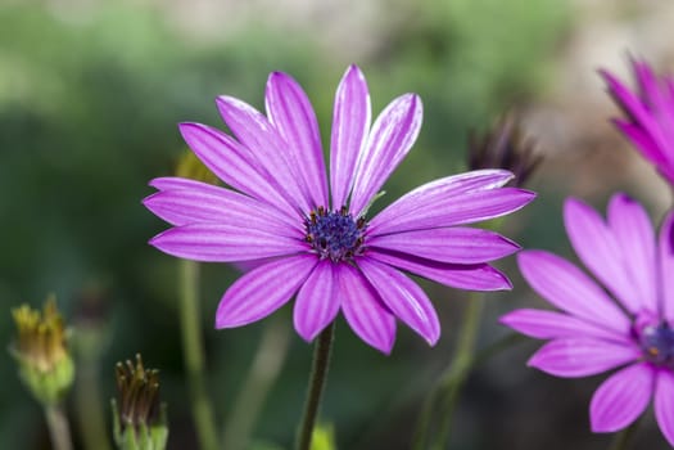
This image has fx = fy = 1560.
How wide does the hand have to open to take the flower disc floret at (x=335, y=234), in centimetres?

1 cm

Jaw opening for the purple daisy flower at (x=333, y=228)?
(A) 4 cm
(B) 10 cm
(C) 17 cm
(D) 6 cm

D

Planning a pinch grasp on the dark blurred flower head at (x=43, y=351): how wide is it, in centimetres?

1 cm

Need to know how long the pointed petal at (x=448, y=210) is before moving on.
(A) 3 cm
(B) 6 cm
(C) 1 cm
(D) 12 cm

A

